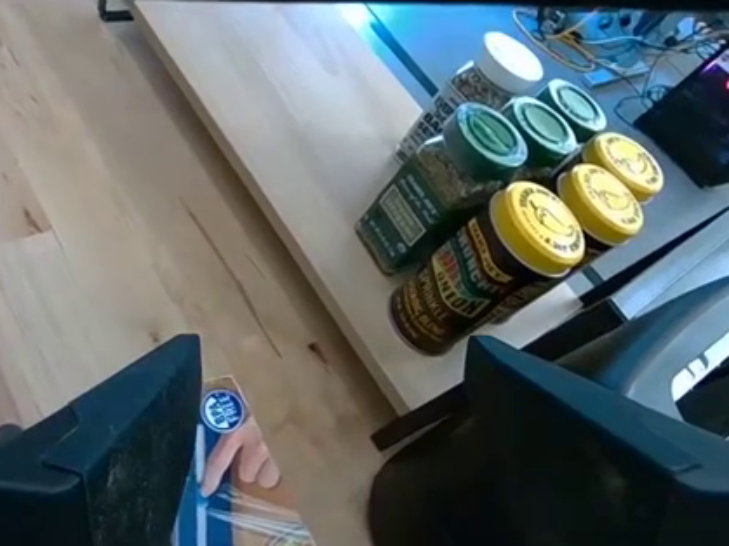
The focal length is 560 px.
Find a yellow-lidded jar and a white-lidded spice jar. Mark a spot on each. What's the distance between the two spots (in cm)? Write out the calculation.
Yellow-lidded jar: pixel (611, 152), depth ~ 33.4 cm
White-lidded spice jar: pixel (494, 77), depth ~ 35.0 cm
Offset across the image ~ 8.1 cm
Depth offset = 35.0 - 33.4 = 1.6 cm
Straight-line distance = sqrt(offset across the image**2 + depth offset**2) = sqrt(8.1**2 + 1.6**2) = 8.3 cm
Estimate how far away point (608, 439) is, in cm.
6.6
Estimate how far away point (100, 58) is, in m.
0.439
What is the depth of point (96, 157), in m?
0.384
